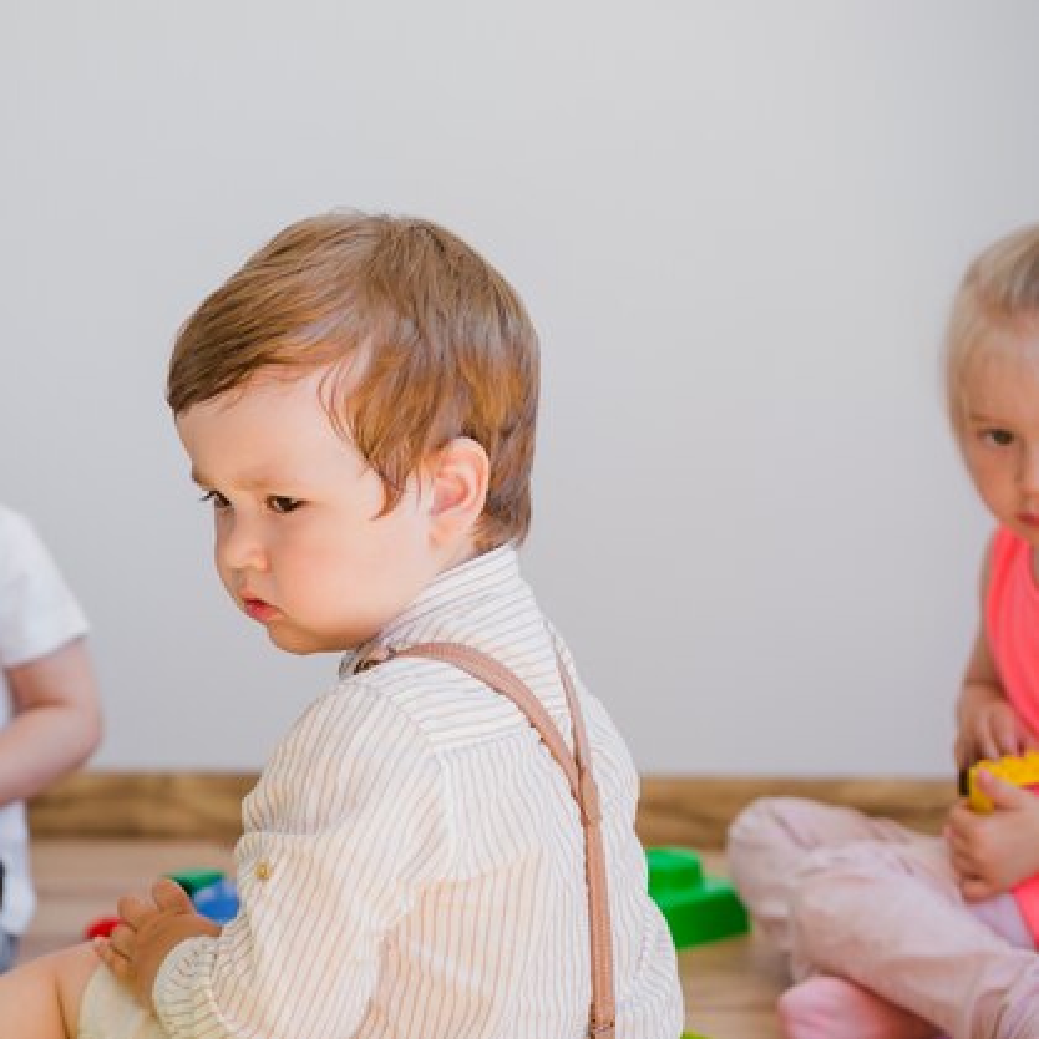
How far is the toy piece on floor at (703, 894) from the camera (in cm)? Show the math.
Endpoints: (668, 846), (717, 942)
Physical size: about 8.7 cm
Size in pixels = sqrt((717 - 668)^2 + (942 - 846)^2) = 108 px
Focal length: about 2120 px
Depth = focal length * physical size / size in pixels = 2120 * 8.7 / 108 = 170.8 cm
